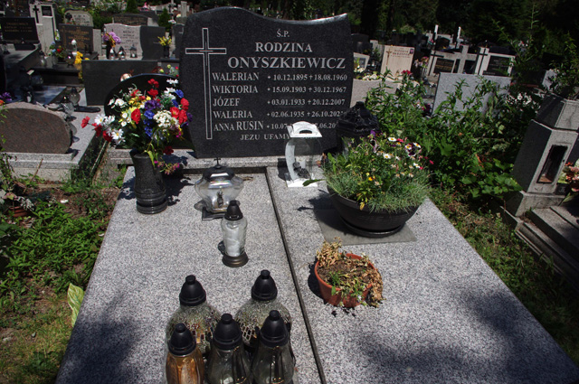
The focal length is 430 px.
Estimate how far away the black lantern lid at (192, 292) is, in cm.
127.9
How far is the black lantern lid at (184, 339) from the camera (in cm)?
118.1
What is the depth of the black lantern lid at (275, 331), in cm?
108.1
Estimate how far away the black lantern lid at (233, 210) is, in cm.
167.4
